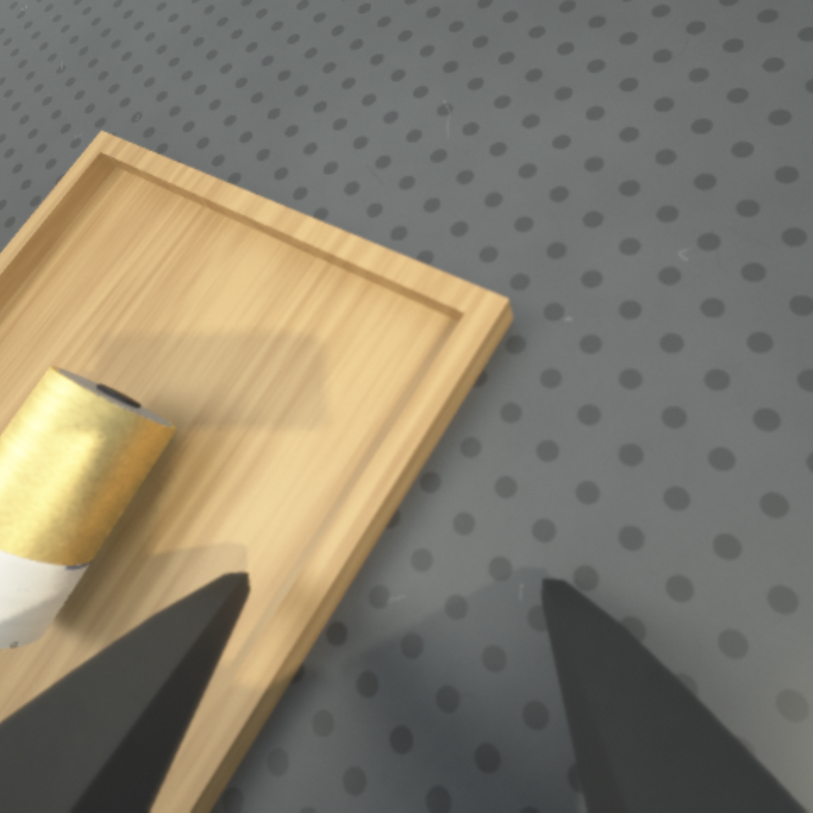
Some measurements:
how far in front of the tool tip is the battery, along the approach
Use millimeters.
Roughly 8 mm.
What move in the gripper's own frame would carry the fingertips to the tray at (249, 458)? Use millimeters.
Estimate: 42 mm left, 14 mm up and 35 mm forward.
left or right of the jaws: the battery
Looks like left.
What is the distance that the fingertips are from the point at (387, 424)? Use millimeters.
41 mm.
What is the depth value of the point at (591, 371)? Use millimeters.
The depth is 128 mm.
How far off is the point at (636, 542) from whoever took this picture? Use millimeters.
Around 113 mm.
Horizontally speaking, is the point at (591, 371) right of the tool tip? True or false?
true
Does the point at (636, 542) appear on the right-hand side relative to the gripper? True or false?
true
